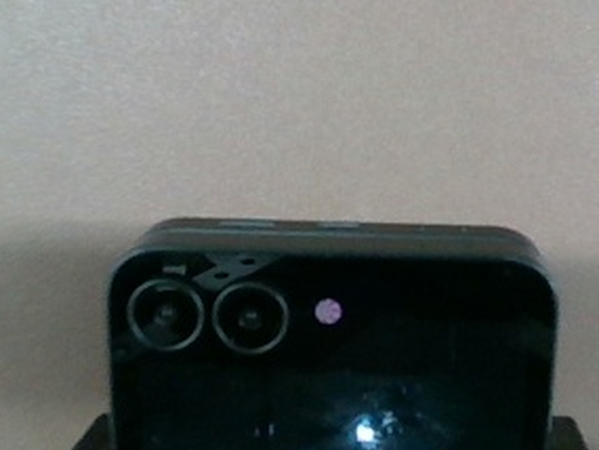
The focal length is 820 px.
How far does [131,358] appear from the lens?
0.137m

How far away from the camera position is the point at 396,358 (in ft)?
0.435

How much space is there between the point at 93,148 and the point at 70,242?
0.019 meters

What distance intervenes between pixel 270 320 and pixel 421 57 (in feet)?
0.231

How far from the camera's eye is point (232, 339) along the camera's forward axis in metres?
0.134

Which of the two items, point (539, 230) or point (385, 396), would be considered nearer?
point (385, 396)

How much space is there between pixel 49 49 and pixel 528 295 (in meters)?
0.102

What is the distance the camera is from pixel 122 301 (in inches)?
5.31

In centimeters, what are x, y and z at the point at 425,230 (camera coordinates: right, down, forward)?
(2.2, 0.1, 14.2)

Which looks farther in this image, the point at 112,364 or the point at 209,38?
the point at 209,38

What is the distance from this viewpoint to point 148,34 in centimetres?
16.4

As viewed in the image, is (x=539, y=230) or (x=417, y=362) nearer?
(x=417, y=362)

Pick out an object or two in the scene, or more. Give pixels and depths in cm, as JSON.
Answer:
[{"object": "small black phone", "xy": [335, 444], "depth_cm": 13.7}]

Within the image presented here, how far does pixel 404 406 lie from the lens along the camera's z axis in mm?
134

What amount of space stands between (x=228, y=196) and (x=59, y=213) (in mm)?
33

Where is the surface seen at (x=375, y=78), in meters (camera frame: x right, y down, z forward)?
(0.016, -0.031, 0.170)

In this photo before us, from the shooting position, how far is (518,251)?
0.433 feet

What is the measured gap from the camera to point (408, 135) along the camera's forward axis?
0.566ft
